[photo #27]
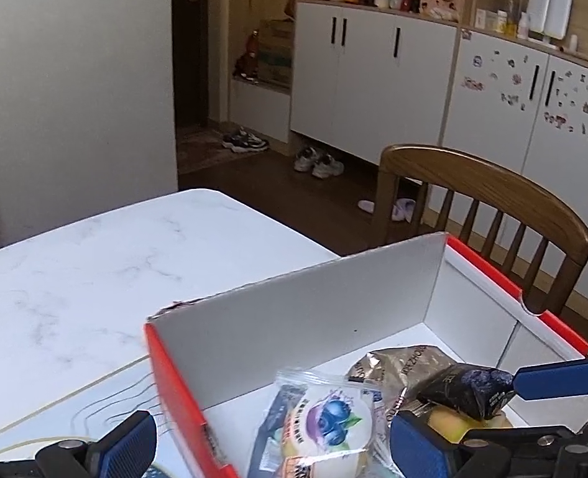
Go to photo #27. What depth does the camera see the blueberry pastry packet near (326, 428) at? 25.4 cm
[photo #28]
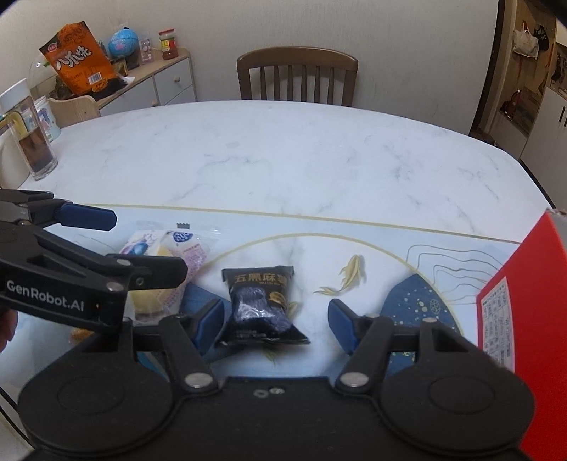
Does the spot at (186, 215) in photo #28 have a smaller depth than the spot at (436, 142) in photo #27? Yes
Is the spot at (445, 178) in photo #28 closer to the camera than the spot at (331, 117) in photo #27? Yes
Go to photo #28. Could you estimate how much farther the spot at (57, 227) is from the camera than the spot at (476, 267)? 4.7 cm
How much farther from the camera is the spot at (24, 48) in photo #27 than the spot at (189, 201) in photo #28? 67.8 cm
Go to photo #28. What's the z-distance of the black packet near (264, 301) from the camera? 16.0 cm
